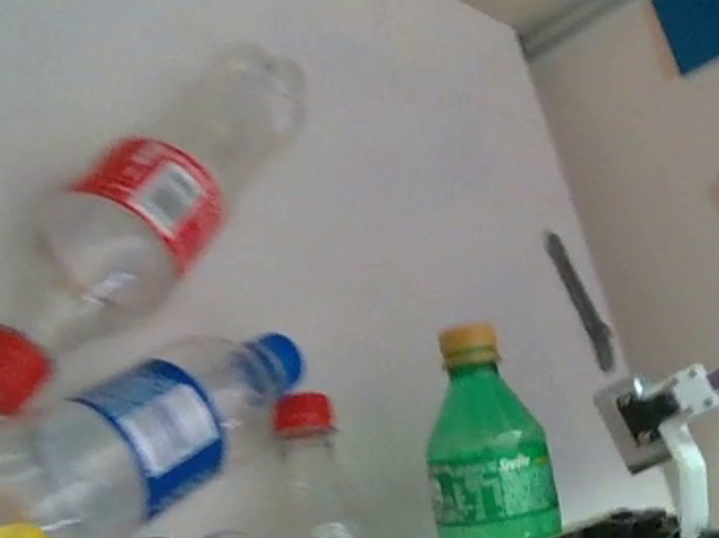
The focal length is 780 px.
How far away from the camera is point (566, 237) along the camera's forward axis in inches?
28.75

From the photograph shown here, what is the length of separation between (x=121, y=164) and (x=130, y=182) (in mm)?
13

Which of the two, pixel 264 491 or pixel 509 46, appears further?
pixel 509 46

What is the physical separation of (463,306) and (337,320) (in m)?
0.133

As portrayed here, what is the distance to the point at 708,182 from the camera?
0.746 metres

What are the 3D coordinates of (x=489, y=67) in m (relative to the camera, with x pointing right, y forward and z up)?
(0.127, 0.743, 0.195)

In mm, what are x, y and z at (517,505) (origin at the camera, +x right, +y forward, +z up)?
(73, 353, -109)

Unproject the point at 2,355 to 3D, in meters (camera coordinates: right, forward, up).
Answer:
(-0.124, 0.281, -0.030)

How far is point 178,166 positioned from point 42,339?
93 millimetres

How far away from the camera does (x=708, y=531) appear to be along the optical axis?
1.047ft

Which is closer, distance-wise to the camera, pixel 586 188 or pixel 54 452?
pixel 54 452

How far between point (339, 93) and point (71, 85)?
20.7cm

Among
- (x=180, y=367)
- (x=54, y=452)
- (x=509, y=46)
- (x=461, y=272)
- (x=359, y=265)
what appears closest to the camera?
(x=54, y=452)

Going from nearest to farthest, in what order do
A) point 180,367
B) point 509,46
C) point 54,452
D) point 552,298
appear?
point 54,452, point 180,367, point 552,298, point 509,46

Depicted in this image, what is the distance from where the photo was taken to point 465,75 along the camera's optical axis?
2.310 ft

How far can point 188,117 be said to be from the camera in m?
0.430

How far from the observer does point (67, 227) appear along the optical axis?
32.5 cm

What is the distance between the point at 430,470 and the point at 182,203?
0.173 meters

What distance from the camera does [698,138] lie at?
75.6 cm

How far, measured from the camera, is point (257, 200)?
1.504 feet

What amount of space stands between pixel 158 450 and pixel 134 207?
3.87 inches

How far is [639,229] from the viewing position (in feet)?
2.597

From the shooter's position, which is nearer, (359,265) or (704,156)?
(359,265)
